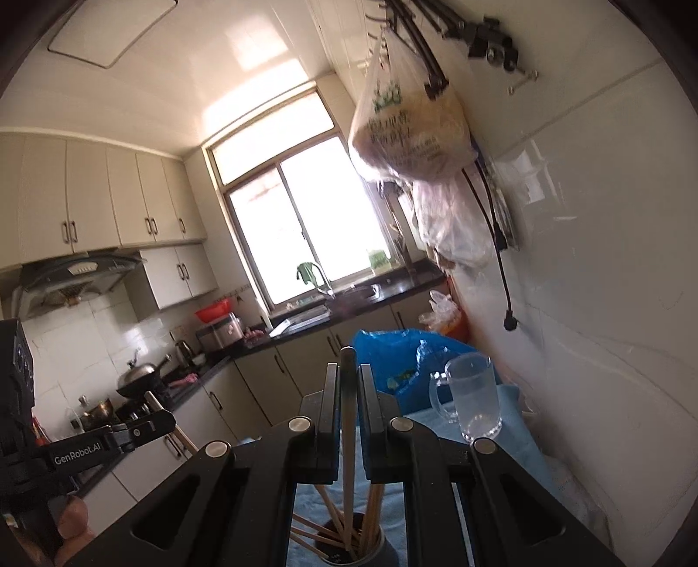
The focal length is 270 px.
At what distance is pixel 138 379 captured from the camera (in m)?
1.063

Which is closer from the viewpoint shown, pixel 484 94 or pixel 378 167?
pixel 484 94

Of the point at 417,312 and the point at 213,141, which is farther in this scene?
the point at 213,141

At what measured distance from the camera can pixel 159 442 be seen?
0.886 m

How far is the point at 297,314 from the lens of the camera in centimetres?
204.5

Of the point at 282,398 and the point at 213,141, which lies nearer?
the point at 282,398

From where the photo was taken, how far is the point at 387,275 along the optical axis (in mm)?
1946

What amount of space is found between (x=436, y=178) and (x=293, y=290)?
1.873m

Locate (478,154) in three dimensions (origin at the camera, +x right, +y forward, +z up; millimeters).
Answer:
(262, 415, 287)

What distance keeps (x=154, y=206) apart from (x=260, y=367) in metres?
1.418

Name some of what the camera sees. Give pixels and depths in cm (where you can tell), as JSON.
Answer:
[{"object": "chopstick", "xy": [348, 436], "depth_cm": 11.4}, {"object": "clear glass mug", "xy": [473, 393]}]

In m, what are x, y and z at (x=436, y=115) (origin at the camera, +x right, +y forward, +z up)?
(0.162, 0.362, 0.324)

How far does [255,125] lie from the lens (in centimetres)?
192.4

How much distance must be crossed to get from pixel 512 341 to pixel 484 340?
33.3 cm

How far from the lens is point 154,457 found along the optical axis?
32.01 inches

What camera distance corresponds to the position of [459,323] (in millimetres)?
1168

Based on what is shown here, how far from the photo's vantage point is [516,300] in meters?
0.530

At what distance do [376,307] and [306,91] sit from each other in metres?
1.946
